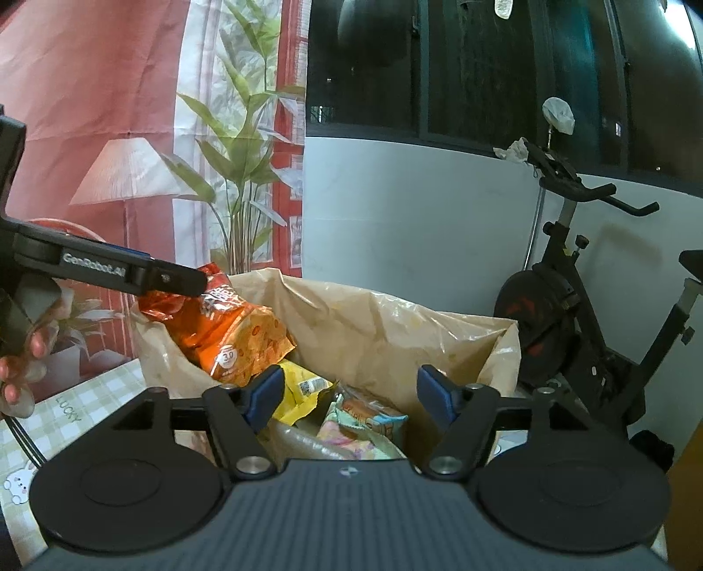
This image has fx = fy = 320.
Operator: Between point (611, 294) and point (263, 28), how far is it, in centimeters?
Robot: 152 cm
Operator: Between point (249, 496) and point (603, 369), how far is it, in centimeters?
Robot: 105 cm
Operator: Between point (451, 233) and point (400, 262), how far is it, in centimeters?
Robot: 26 cm
